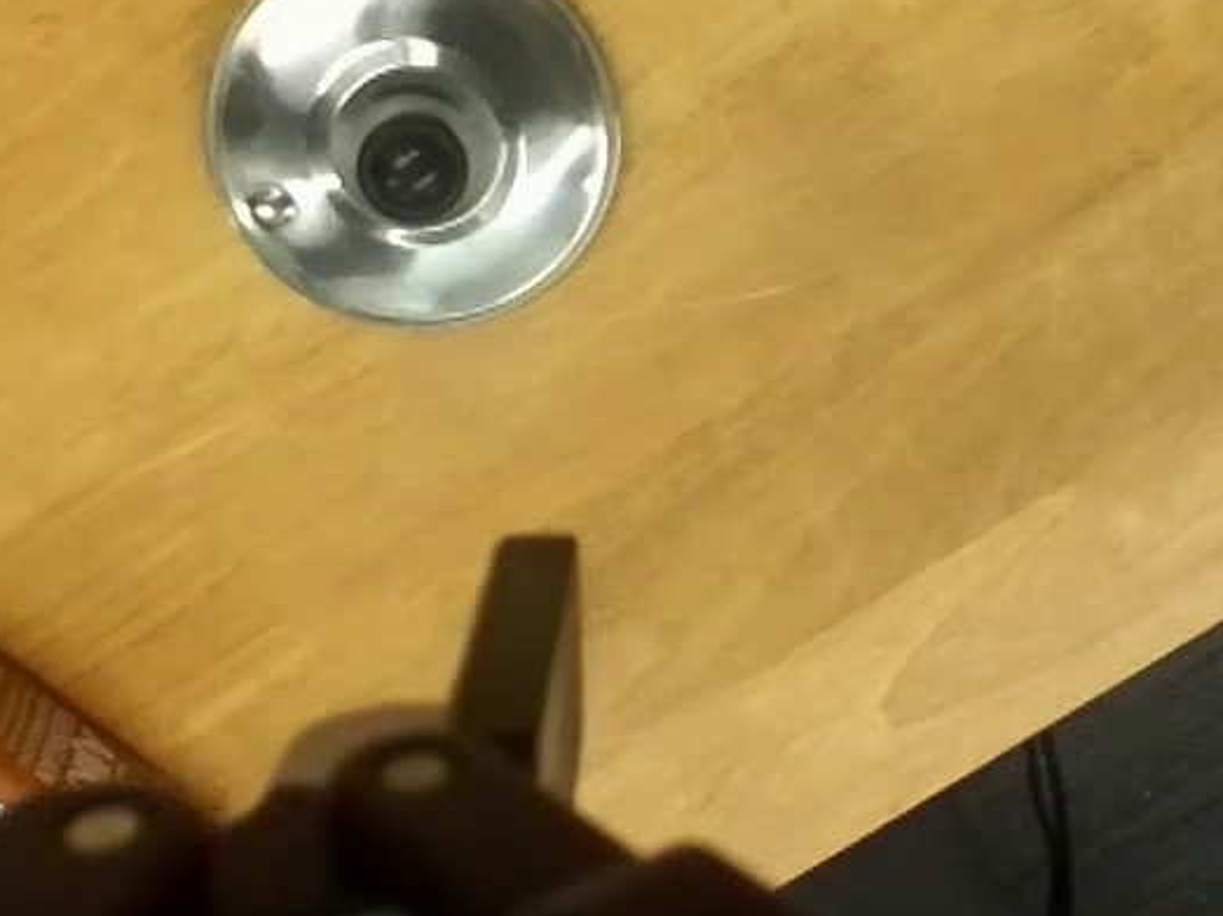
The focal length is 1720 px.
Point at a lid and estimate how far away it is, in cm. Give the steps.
Position in the image: (434, 76)
Edges: (207, 128), (619, 128)
Size in pixels = 619 − 207 = 412 px
Actual size ≈ 9.5 cm
Distance from the camera = focal length × actual size ÷ size in pixels = 1720 × 9.5 ÷ 412 = 39.7 cm
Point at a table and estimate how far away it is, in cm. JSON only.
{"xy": [879, 352], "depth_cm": 45.6}
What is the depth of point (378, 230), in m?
0.41
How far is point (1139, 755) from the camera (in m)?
1.47
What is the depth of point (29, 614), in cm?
45.0
